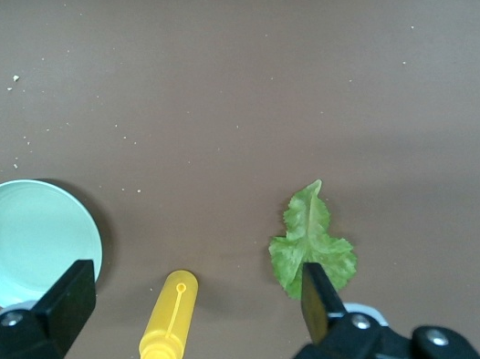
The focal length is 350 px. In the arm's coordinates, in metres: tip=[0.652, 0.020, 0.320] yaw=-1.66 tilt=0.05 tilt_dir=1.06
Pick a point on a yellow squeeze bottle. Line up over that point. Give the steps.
Yellow squeeze bottle: pixel (164, 336)
Spot straight below the gripper: (226, 163)
Offset right in the picture ~ -0.063 m
Offset up in the picture ~ -0.162 m
Picture right, in the arm's axes = (cos(yaw), sin(yaw)) = (cos(-1.66), sin(-1.66)) = (-0.089, -0.996)
Picture up, in the arm's axes = (-sin(yaw), cos(yaw)) = (0.996, -0.089)
Move = offset right * picture right + offset up * picture up = -0.063 * (-0.089, -0.996) + (-0.162) * (0.996, -0.089) = (-0.156, 0.077) m
Target = tip + move = (0.652, 0.020) + (-0.156, 0.077) = (0.496, 0.097) m
Distance to move = sqrt((-0.156)**2 + 0.077**2) = 0.174 m
Lined up already (within 0.02 m)? 0.174 >= 0.02, so no
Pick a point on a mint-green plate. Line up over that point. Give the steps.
Mint-green plate: pixel (26, 229)
Spot straight below the gripper: (226, 163)
Offset right in the picture ~ -0.286 m
Offset up in the picture ~ -0.091 m
Picture right, in the arm's axes = (cos(yaw), sin(yaw)) = (cos(-1.66), sin(-1.66)) = (-0.089, -0.996)
Picture up, in the arm's axes = (-sin(yaw), cos(yaw)) = (0.996, -0.089)
Move = offset right * picture right + offset up * picture up = -0.286 * (-0.089, -0.996) + (-0.091) * (0.996, -0.089) = (-0.065, 0.293) m
Target = tip + move = (0.652, 0.020) + (-0.065, 0.293) = (0.587, 0.313) m
Distance to move = sqrt((-0.065)**2 + 0.293**2) = 0.300 m
Lined up already (within 0.02 m)? 0.300 >= 0.02, so no
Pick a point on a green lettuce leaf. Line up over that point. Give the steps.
Green lettuce leaf: pixel (307, 242)
Spot straight below the gripper: (226, 163)
Offset right in the picture ~ 0.108 m
Offset up in the picture ~ -0.109 m
Picture right, in the arm's axes = (cos(yaw), sin(yaw)) = (cos(-1.66), sin(-1.66)) = (-0.089, -0.996)
Picture up, in the arm's axes = (-sin(yaw), cos(yaw)) = (0.996, -0.089)
Move = offset right * picture right + offset up * picture up = 0.108 * (-0.089, -0.996) + (-0.109) * (0.996, -0.089) = (-0.118, -0.098) m
Target = tip + move = (0.652, 0.020) + (-0.118, -0.098) = (0.534, -0.078) m
Distance to move = sqrt((-0.118)**2 + (-0.098)**2) = 0.153 m
Lined up already (within 0.02 m)? 0.153 >= 0.02, so no
